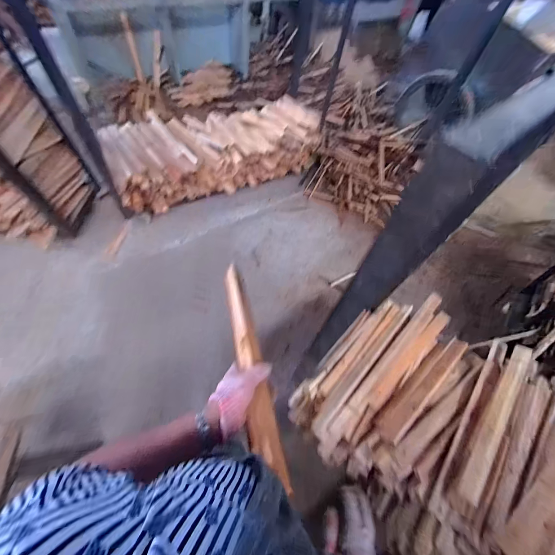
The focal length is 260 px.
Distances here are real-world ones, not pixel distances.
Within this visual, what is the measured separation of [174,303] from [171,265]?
325mm

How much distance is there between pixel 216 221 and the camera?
2.043m

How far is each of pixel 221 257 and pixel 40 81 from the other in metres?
1.410

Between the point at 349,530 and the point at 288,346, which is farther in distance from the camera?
the point at 288,346

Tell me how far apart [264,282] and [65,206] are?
1.430 m

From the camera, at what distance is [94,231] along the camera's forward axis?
6.115 ft

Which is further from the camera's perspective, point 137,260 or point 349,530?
point 137,260

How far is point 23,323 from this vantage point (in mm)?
1554

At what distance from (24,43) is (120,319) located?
152.7cm

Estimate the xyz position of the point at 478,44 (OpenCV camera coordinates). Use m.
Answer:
(1.362, -1.575, 1.729)

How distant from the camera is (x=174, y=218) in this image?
190.2cm

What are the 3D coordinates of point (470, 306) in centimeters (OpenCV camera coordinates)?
(141.7, 21.2, 187.3)

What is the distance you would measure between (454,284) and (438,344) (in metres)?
1.179

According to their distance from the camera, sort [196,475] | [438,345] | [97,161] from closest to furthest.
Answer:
[196,475] → [438,345] → [97,161]

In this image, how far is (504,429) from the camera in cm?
72.4

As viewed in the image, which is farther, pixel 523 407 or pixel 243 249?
pixel 243 249

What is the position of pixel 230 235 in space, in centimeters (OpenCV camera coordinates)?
(-36.4, -32.6, 198.4)

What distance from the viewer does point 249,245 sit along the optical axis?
1.911 m

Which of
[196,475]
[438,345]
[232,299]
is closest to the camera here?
[196,475]

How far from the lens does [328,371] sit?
0.910 meters

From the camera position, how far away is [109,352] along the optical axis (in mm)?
1486

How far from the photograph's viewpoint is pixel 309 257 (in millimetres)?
1829

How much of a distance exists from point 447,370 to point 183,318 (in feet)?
4.683
